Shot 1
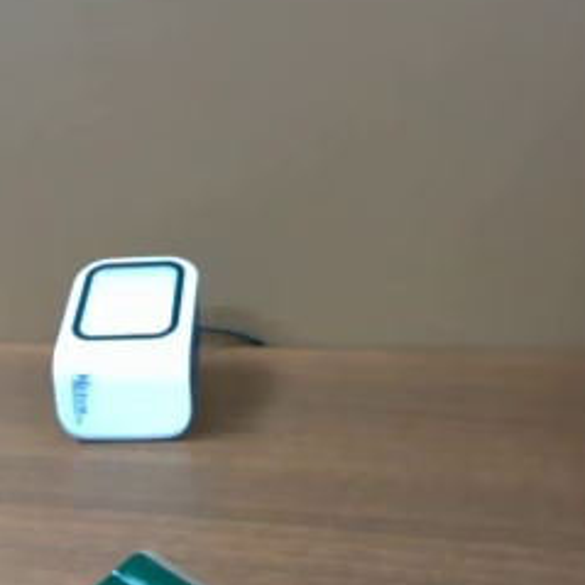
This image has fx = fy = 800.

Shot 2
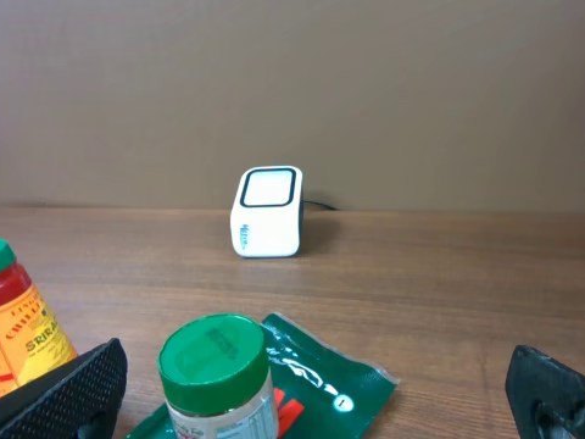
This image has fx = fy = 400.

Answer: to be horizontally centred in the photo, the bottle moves right.
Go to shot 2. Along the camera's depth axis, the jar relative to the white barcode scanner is closer.
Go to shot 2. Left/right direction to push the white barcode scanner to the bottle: left.
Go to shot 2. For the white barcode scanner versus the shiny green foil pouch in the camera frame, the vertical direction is up.
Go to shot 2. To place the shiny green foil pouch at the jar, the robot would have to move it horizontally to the left in the image.
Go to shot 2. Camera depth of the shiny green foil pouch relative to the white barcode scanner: closer.
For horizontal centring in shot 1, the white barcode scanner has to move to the right.
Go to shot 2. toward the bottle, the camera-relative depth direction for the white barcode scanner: closer
